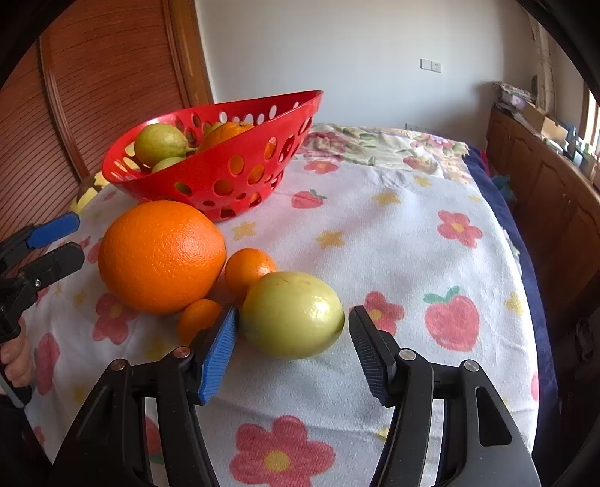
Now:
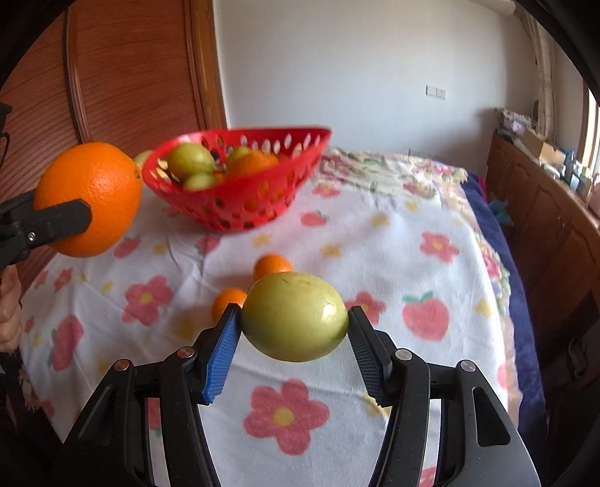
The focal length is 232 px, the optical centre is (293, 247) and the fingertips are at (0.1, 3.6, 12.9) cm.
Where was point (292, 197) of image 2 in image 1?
[280, 175]
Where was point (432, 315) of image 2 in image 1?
[460, 317]
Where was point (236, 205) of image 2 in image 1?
[206, 189]
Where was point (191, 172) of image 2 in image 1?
[160, 157]
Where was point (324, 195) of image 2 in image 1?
[319, 171]
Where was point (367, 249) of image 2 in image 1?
[376, 235]
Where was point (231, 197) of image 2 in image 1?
[199, 179]
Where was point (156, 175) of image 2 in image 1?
[122, 164]
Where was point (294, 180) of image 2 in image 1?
[279, 152]
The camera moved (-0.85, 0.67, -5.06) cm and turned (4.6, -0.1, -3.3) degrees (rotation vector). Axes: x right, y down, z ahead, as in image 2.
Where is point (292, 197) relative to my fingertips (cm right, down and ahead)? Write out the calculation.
Match in image 1: (280, 175)
Lens distortion: small
With the camera's turn undone = (280, 175) rotated by (-4.6, 0.1, 3.3) degrees = (284, 194)
Parallax in x = 284 - 292 = -8 px, too small to triangulate
Depth: about 26.5 cm
Right of the camera = (x - centre x) * depth / focal length = (292 - 293) * 26.5 / 232 = -0.1 cm
Down from the camera = (y - centre y) * depth / focal length = (197 - 247) * 26.5 / 232 = -5.7 cm
Offset = (right, down, depth) - fingertips = (-0.1, -5.7, 26.5) - (0.1, 3.6, 12.9) = (-0.2, -9.3, 13.6) cm
Is that point where the fingertips would close? no
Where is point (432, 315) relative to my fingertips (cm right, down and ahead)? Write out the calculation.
Match in image 1: (460, 317)
Lens distortion: too large to triangulate
Depth: about 17.2 cm
Right of the camera: about 12.2 cm
Down from the camera: about 6.0 cm
Offset = (right, down, depth) - fingertips = (12.2, 6.0, 17.2) - (0.1, 3.6, 12.9) = (12.1, 2.4, 4.3) cm
Is that point where the fingertips would close? no
